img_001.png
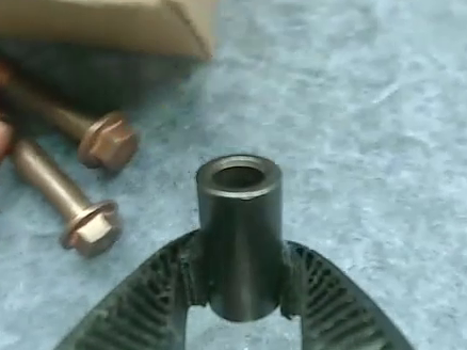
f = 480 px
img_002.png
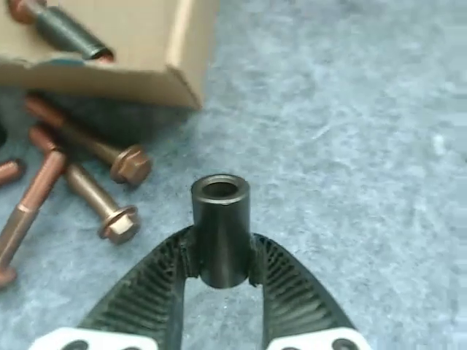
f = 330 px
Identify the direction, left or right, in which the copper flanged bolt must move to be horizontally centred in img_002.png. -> right
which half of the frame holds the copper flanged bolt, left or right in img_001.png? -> left
